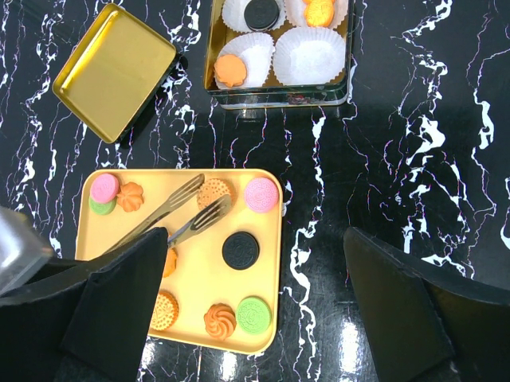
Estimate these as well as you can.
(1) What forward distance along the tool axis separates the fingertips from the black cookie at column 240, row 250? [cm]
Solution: 11.2
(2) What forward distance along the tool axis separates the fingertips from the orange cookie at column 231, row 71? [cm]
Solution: 29.8
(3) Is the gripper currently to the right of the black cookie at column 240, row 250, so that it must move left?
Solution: Yep.
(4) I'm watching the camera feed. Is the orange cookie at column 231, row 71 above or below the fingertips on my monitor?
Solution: Above.
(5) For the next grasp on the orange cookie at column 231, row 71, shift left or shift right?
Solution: left
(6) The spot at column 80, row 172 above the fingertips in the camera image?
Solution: Yep.
